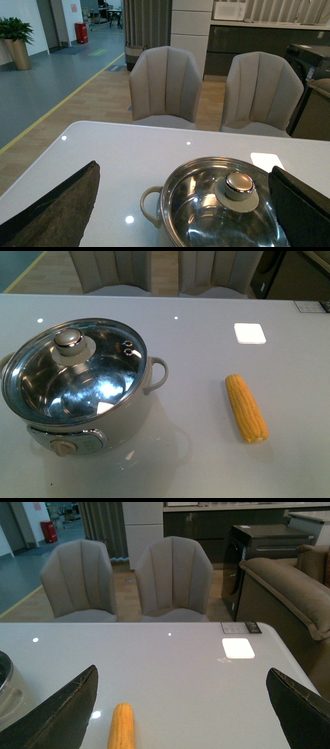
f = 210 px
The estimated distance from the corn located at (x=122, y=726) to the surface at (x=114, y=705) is 0.11 m.
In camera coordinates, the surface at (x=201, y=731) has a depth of 0.44 m.
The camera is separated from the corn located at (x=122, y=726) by 0.39 m.
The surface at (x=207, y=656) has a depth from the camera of 0.65 m.
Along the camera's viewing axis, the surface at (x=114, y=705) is 0.49 m out.
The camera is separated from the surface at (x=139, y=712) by 0.47 m.
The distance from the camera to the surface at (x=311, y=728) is 0.07 m.
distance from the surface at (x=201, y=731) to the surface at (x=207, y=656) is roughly 0.25 m
